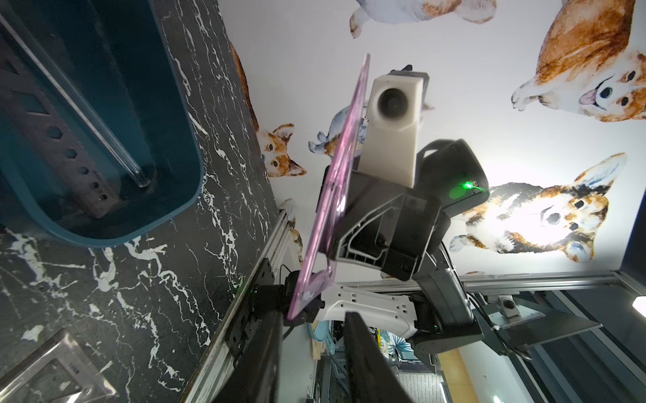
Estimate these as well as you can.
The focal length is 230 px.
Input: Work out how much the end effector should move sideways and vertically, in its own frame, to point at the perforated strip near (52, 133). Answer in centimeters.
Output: Shift 22.5 cm to the left and 4.7 cm up.
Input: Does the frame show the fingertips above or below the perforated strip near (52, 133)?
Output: The fingertips appear below the perforated strip near (52, 133) in the frame.
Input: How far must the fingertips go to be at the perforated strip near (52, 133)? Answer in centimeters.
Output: 26.6 cm away.
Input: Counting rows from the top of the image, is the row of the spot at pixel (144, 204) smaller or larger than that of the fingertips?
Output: The row number is smaller for the spot at pixel (144, 204).
